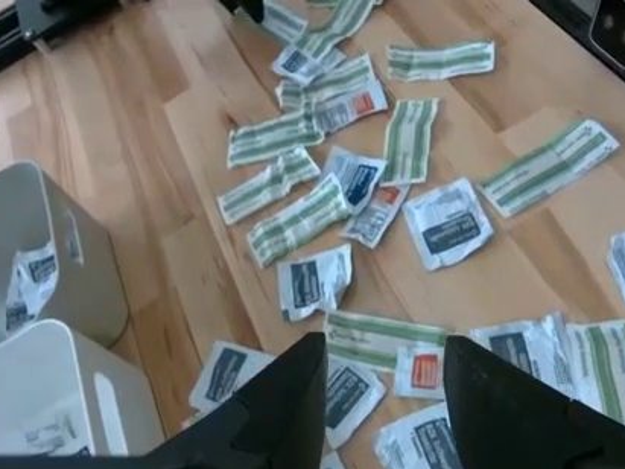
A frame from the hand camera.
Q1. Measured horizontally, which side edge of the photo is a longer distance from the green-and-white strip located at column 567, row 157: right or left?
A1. Left.

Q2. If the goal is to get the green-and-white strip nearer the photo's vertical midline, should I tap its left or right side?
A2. Right.

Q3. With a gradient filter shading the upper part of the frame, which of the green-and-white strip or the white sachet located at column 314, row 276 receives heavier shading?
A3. The green-and-white strip.

